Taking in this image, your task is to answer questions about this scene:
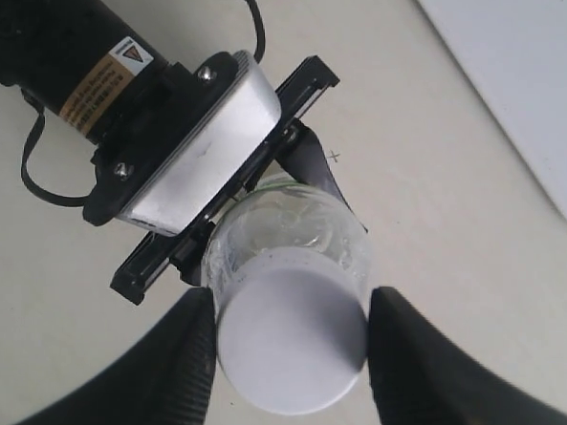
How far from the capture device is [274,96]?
172 millimetres

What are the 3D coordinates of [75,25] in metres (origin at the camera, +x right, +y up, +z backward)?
(-0.091, 0.082, -0.204)

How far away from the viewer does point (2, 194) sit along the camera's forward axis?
0.324 m

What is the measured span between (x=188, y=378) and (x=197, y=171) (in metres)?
0.091

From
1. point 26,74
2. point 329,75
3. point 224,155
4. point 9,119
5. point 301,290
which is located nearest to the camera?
point 301,290

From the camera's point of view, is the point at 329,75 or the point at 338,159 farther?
the point at 338,159

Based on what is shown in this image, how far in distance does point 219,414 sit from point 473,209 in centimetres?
30.0

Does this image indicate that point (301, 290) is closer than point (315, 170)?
Yes

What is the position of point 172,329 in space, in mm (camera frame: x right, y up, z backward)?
(-21, -22, -90)

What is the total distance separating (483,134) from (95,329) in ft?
0.987

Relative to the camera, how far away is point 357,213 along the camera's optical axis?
329mm

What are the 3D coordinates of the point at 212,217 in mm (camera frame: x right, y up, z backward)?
(-39, -3, -257)

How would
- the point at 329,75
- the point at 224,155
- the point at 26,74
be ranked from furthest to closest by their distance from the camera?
the point at 329,75 > the point at 26,74 > the point at 224,155

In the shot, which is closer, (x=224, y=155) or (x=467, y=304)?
(x=224, y=155)

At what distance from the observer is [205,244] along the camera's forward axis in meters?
0.252

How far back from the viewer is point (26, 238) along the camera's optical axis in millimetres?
326

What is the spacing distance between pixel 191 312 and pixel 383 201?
0.250m

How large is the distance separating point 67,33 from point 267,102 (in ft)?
0.334

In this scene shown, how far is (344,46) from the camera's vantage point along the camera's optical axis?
12.67 inches

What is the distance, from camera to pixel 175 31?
319 mm

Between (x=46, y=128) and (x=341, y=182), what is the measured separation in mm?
204

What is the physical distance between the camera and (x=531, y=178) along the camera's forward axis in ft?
1.080

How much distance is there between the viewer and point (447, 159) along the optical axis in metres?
0.328
